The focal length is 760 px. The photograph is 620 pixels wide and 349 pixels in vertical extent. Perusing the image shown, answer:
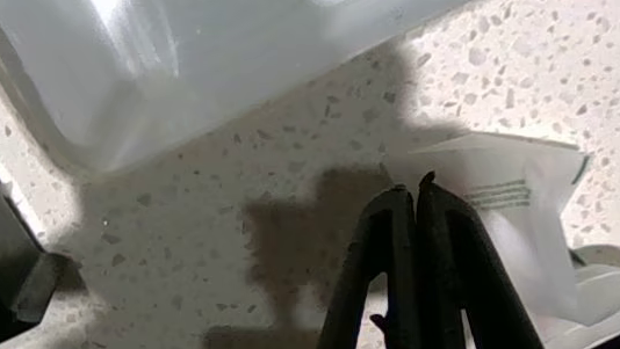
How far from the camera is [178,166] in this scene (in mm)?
239

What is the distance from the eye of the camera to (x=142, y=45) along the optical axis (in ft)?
0.764

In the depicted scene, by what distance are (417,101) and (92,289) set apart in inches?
4.73

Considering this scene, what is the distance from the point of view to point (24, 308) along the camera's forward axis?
201 mm

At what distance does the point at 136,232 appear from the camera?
24.3 centimetres

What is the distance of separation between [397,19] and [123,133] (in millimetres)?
91

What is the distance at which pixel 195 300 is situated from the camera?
24.9 cm

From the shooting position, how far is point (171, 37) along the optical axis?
0.764 feet

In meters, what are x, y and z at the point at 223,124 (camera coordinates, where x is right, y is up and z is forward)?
(-0.027, 0.015, 0.239)

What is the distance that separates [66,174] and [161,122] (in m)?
0.033

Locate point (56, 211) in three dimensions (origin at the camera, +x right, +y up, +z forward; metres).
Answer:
(-0.079, -0.012, 0.239)

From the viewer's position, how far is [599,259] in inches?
10.09

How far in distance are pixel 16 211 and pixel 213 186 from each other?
6.0 centimetres

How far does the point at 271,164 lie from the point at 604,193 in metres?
0.112

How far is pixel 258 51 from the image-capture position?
9.30 inches

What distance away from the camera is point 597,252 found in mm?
256

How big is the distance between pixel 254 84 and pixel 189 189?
3.9 centimetres

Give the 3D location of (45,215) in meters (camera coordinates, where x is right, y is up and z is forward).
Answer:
(-0.082, -0.013, 0.239)
